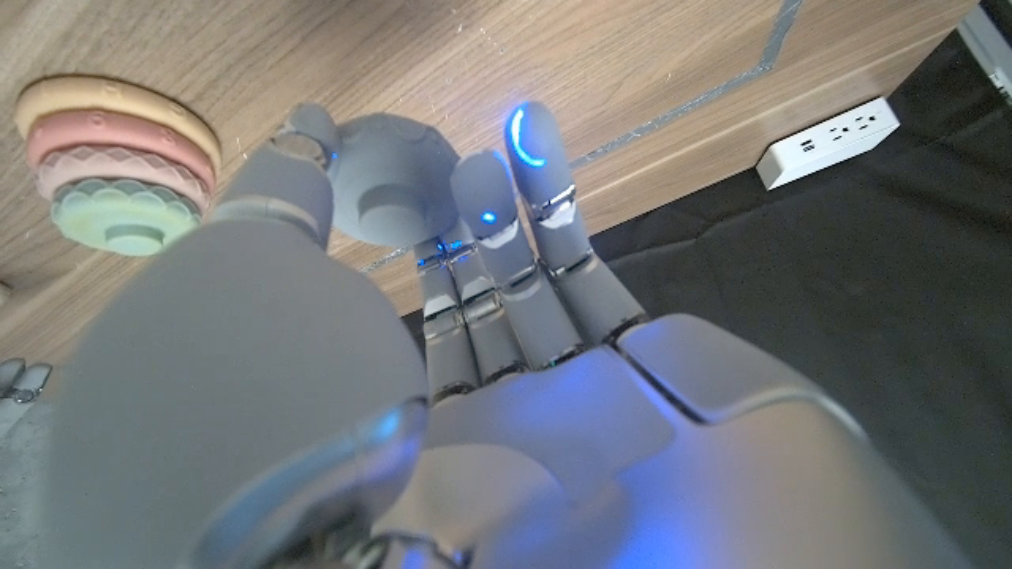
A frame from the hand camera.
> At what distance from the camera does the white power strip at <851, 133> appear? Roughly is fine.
It's 48 cm away.
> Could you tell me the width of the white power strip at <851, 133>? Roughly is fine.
Just about 6 cm.
